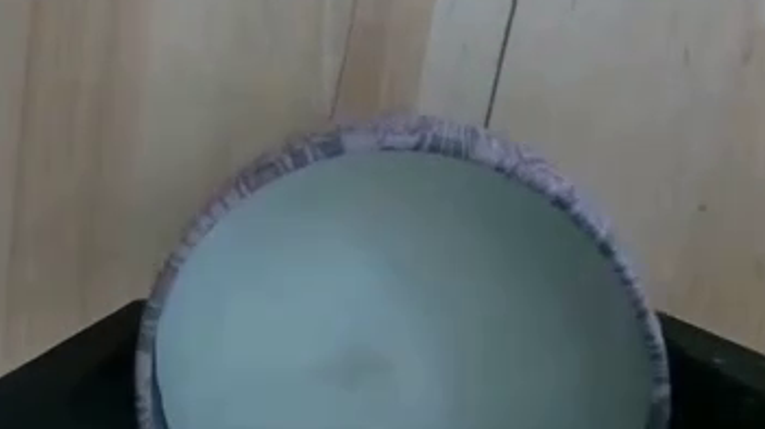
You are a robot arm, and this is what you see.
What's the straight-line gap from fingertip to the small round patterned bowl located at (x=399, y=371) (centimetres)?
1.8 centimetres
